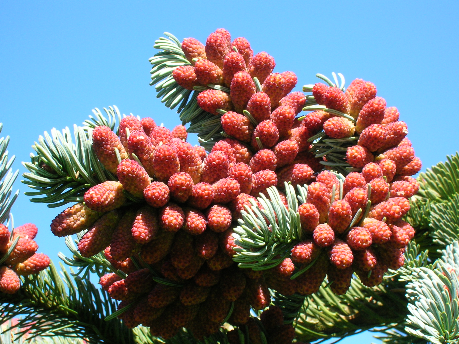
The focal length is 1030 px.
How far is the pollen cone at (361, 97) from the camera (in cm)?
47.5
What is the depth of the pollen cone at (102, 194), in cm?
45.0
